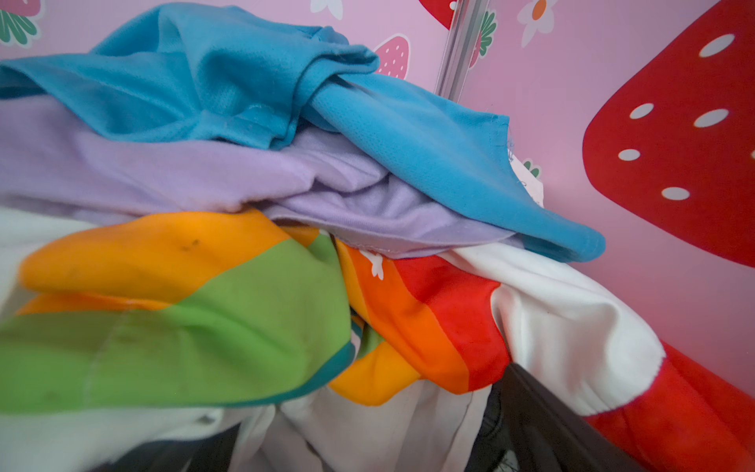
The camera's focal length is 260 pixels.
Query: How far off are the gripper fingertips from the fabric at (197, 71) in cm? Return JSON.
Result: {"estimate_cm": 12.3}
